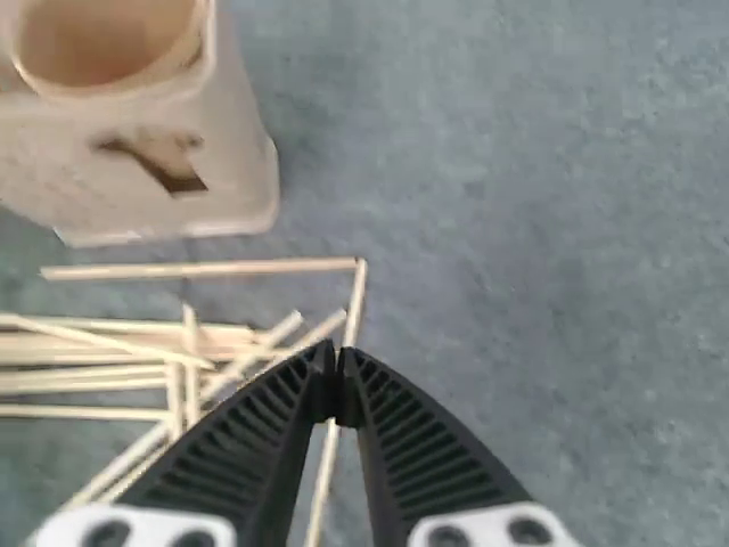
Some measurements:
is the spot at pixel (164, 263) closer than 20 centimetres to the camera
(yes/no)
No.
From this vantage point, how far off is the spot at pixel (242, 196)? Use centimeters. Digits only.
30.7
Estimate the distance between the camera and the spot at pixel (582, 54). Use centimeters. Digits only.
36.0
